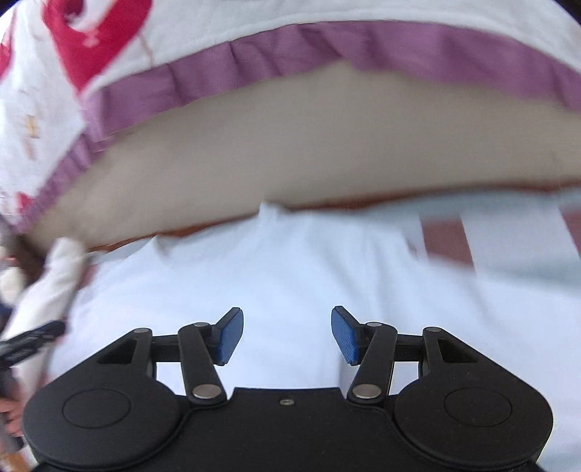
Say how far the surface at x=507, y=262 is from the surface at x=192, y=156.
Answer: From the surface at x=507, y=262 to the surface at x=192, y=156 it is 35.9 cm.
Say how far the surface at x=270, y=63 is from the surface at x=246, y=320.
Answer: From the surface at x=270, y=63 to the surface at x=246, y=320 it is 24.3 cm.
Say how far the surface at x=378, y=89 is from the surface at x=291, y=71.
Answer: From the surface at x=378, y=89 to the surface at x=291, y=71 it is 7.9 cm.
